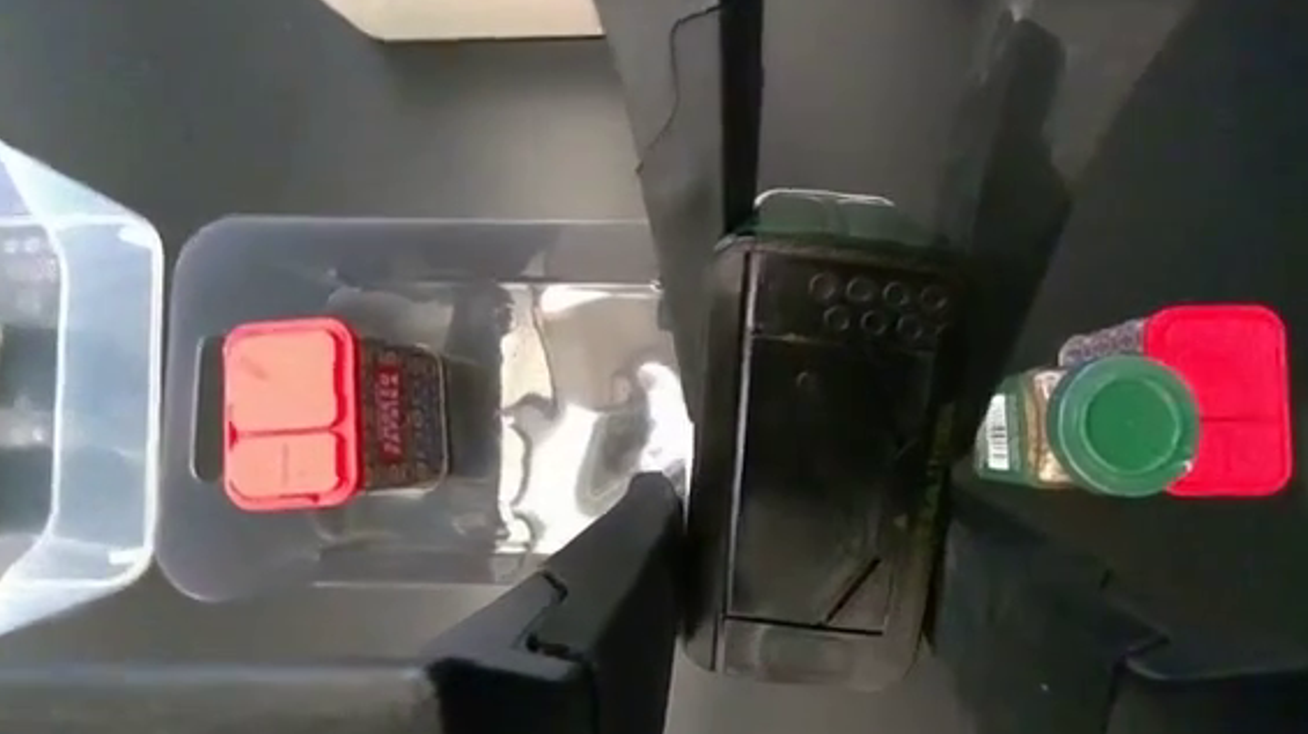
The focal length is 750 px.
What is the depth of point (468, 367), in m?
0.342
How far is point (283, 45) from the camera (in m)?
0.354
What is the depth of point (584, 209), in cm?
34.8
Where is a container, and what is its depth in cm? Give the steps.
Location: (65, 246)
Edges: (69, 179), (69, 610)
Size in pixels = 610 - 179 = 431 px
Actual size: about 18.2 cm
Distance = focal length * actual size / size in pixels = 750 * 18.2 / 431 = 31.7 cm
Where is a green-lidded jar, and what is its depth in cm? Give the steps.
Location: (1121, 408)
Edges: (1121, 355), (1121, 496)
Size in pixels = 496 - 355 = 141 px
Actual size: about 4.1 cm
Distance = focal length * actual size / size in pixels = 750 * 4.1 / 141 = 21.8 cm
